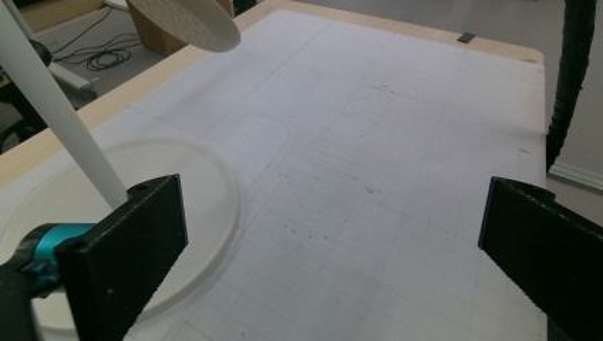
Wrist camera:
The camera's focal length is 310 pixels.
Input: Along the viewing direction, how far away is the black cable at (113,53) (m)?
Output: The camera is 1.77 m from the black cable at (113,53).
